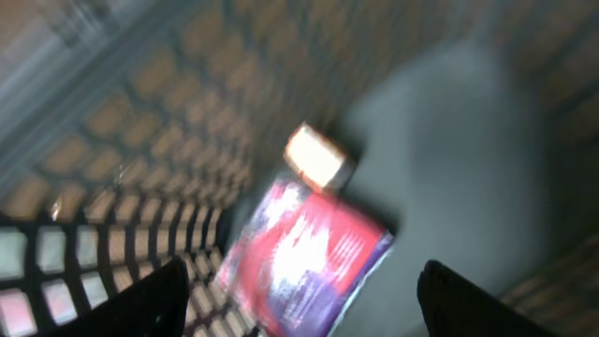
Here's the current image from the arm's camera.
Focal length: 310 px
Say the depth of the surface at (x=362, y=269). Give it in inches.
About 10.6 inches.

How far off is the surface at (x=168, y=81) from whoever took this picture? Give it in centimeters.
About 18.1 centimeters.

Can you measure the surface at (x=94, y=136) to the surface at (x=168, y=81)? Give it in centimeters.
About 5.5 centimeters.

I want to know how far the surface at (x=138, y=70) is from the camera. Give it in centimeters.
About 16.5 centimeters.

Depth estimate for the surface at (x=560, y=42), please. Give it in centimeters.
About 23.6 centimeters.

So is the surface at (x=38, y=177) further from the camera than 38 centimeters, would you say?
No.

